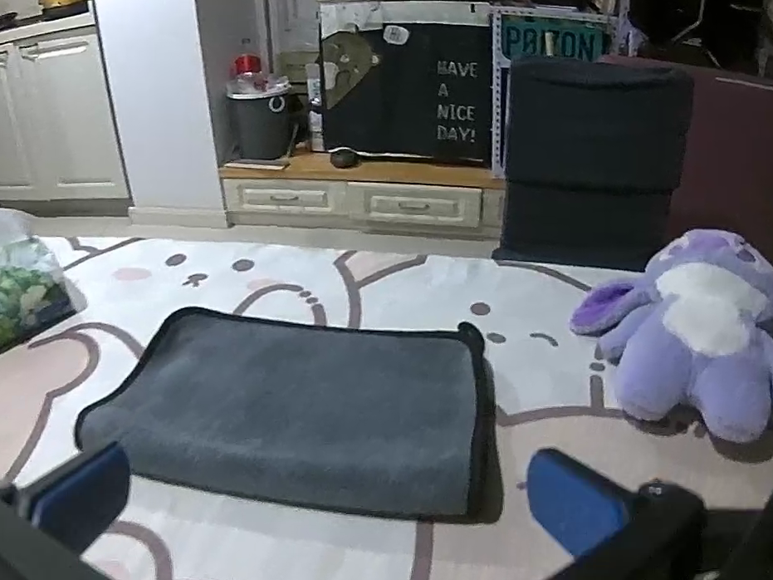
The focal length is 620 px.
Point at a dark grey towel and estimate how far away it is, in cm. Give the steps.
Position in the image: (355, 420)
Endpoints: (100, 401), (493, 423)
Span in pixels = √((493 - 100)² + (423 - 401)²) = 394 px
Physical span ≈ 30.5 cm
Depth = focal length × physical span / span in pixels = 620 × 30.5 / 394 = 48.0 cm
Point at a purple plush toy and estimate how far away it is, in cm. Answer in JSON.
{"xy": [692, 331], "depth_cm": 41.9}
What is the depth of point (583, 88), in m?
1.044
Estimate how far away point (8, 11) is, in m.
2.532
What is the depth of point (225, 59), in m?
2.219
